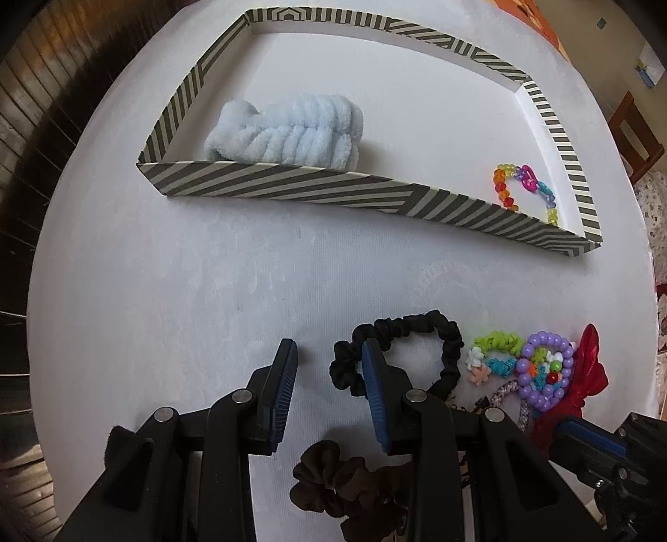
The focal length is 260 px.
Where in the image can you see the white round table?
(202, 270)

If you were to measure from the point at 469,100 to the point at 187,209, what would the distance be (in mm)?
257

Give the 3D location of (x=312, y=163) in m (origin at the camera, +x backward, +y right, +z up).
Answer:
(-0.116, -0.010, 0.051)

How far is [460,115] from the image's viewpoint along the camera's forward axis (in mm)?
180

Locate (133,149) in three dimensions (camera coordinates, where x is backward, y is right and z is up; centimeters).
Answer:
(-14.4, -15.4, 9.5)

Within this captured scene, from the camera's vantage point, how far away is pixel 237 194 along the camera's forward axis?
13.7 cm

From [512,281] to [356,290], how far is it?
110 millimetres

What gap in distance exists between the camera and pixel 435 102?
0.180 metres

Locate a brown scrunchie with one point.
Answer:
[343,480]

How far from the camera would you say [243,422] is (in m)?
0.068

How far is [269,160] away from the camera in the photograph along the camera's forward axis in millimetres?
115

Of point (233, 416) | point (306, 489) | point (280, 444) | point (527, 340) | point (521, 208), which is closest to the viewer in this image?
point (233, 416)

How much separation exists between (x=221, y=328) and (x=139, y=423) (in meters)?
0.087

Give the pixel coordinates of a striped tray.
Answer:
(288, 189)

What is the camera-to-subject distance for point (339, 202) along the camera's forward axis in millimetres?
141

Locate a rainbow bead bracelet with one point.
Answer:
(525, 186)

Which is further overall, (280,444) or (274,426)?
(280,444)

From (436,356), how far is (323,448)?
0.077m

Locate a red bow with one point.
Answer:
(587, 377)

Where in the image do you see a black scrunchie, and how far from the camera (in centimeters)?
[445,335], 12.6 centimeters

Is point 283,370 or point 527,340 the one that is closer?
point 283,370

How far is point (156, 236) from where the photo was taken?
13.2cm

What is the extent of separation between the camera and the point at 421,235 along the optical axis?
148 mm
